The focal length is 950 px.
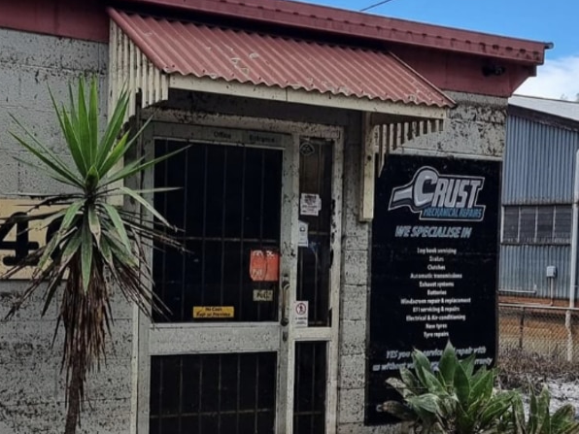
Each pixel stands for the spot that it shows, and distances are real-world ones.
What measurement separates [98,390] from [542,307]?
485 inches

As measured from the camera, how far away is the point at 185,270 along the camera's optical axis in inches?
234

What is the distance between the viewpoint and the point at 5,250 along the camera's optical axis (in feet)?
17.6

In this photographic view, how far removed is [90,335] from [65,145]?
1314mm

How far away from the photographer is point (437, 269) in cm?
684

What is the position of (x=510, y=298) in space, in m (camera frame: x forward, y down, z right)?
(19.71, 1.70, 4.59)

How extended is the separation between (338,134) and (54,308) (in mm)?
2209

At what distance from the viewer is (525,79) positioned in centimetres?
726

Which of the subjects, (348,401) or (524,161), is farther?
(524,161)

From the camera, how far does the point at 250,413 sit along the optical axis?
6136mm

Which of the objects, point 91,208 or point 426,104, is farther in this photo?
point 426,104

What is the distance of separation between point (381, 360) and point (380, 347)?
10cm

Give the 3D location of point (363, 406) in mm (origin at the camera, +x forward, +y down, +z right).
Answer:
(6506, 1303, 511)

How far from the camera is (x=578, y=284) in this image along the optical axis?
18226 mm

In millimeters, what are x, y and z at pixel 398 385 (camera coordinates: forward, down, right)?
(6214, 1110, 718)

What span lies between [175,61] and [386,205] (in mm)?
2072

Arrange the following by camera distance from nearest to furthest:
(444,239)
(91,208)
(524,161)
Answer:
(91,208), (444,239), (524,161)

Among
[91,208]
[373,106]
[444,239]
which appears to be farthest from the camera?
[444,239]

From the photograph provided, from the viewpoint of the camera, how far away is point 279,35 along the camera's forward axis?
6211 mm

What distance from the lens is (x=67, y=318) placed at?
4.87 m

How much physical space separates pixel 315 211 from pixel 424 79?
1151 mm

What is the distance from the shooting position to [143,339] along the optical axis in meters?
5.77
